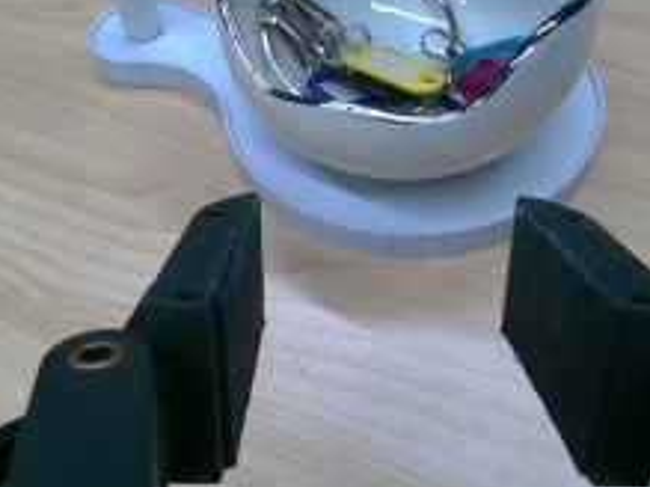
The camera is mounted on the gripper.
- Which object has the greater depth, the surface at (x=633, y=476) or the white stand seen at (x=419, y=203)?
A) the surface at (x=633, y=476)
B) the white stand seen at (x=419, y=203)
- B
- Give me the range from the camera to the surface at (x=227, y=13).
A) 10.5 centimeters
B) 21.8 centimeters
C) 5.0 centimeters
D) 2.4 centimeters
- B
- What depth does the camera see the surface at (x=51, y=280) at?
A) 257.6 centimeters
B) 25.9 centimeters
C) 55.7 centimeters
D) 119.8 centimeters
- B
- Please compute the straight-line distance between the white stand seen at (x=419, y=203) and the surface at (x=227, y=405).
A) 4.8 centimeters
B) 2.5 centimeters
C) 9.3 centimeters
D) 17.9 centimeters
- D
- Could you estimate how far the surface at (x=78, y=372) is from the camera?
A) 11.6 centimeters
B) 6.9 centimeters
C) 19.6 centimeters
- B
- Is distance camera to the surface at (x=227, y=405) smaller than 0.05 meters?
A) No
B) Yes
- A
